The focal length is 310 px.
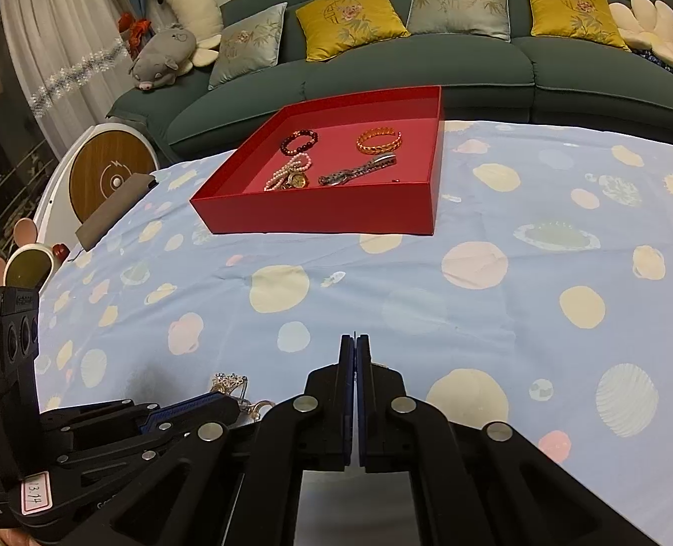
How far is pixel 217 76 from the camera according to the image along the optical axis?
1196mm

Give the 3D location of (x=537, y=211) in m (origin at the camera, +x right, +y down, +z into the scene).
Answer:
(0.167, -0.051, 0.214)

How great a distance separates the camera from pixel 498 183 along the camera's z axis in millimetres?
250

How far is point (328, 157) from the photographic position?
36.7cm

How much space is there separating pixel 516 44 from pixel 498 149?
85.4cm

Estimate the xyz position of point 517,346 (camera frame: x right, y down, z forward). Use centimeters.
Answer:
(10.5, 4.4, 15.4)

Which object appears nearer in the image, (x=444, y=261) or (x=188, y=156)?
(x=444, y=261)

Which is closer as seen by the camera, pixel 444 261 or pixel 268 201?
pixel 444 261

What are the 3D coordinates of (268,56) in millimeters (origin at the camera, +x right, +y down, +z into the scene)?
(-311, -936, 1073)

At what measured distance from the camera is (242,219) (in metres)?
0.29

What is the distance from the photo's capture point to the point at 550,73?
0.56 m

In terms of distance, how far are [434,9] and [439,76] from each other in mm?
488

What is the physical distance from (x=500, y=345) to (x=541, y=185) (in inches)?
6.81

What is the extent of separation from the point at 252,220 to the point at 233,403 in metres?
0.18

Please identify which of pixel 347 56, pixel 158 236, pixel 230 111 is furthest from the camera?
pixel 230 111

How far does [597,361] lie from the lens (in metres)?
0.13

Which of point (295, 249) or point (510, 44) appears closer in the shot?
point (295, 249)

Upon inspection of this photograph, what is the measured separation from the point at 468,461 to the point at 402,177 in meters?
0.27

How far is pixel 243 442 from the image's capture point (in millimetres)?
72

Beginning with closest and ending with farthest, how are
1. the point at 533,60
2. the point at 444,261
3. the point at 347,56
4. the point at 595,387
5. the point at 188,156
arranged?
the point at 595,387 < the point at 444,261 < the point at 533,60 < the point at 347,56 < the point at 188,156

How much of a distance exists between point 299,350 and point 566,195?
26.3cm

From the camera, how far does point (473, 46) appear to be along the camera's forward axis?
684 millimetres

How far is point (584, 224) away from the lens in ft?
0.62
